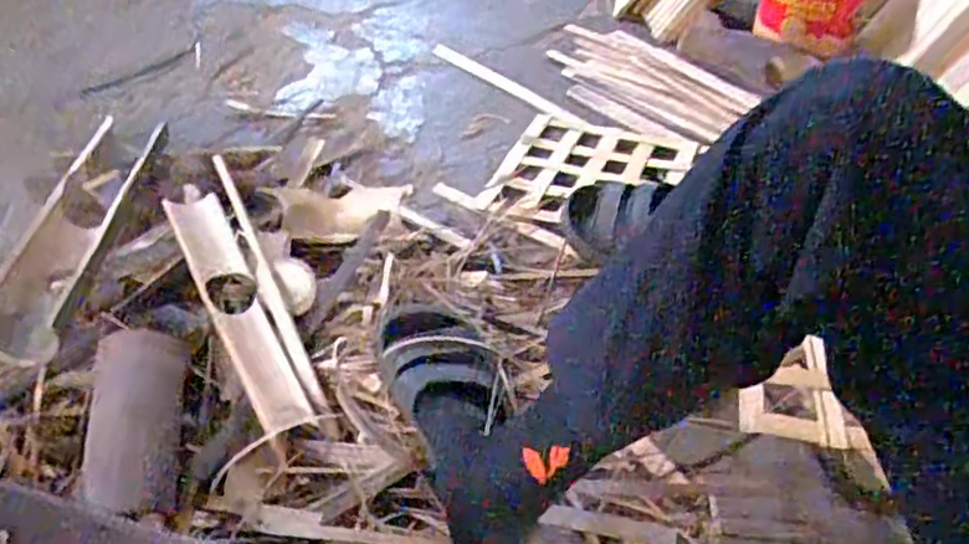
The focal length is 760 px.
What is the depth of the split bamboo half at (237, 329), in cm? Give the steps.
Edges: (185, 186), (289, 428)
Physical size ≈ 26.9 cm
Size in the image = √((289 - 185)² + (428 - 186)²) = 263 px
Depth = focal length × physical size / size in the image = 760 × 26.9 / 263 = 77.7 cm
